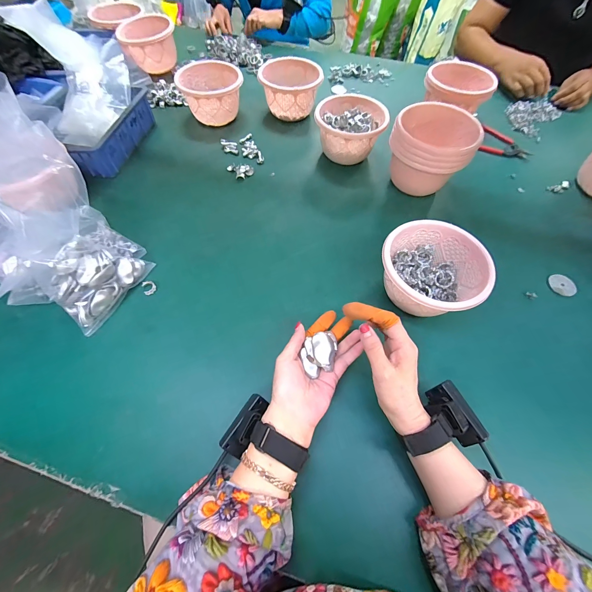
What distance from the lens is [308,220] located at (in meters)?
0.515

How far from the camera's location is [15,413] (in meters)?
0.343

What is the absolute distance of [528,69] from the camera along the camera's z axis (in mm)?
704

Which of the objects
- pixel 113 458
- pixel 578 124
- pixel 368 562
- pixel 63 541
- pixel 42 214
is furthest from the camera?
pixel 63 541

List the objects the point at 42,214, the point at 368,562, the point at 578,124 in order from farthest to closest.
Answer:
the point at 578,124
the point at 42,214
the point at 368,562

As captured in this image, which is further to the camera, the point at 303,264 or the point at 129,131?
the point at 129,131

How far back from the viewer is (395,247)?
0.433 m

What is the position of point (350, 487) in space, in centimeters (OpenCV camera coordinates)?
(6.5, 23.1, 32.8)

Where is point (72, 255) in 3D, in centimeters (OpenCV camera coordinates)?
(-33.6, -6.1, 41.1)

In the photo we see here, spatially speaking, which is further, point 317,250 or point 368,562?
point 317,250

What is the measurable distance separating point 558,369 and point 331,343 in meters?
0.412

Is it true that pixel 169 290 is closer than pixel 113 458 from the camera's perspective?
No

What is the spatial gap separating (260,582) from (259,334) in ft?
0.871

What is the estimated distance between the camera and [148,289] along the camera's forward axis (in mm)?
443

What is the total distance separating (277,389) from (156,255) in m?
0.331

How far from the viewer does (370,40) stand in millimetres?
2111

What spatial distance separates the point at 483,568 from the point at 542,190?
2.291 ft

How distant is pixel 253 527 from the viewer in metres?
0.242

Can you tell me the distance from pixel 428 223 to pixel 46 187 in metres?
0.573

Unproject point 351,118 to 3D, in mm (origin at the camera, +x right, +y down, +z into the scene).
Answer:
(121, -385, 592)

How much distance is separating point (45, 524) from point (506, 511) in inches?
48.59

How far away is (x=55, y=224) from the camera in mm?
400

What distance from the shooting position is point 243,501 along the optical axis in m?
0.260
